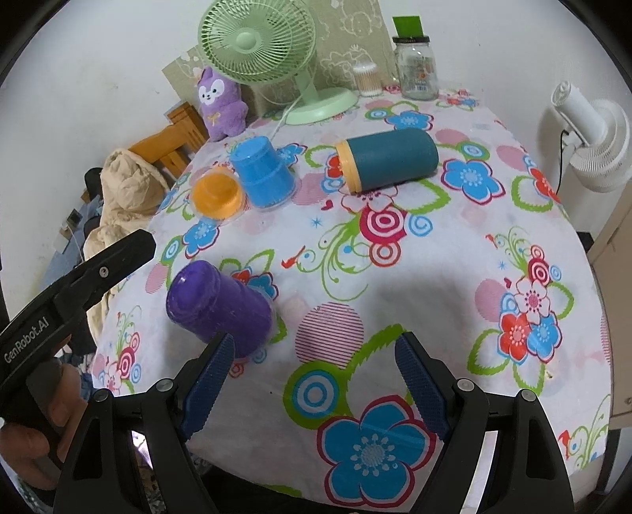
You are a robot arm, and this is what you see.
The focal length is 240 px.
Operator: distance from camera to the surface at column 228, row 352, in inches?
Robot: ~4.1 in
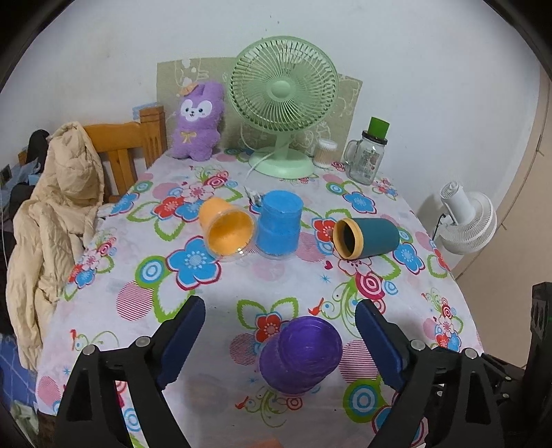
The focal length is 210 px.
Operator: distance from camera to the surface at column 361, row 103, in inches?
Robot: ~19.9 in
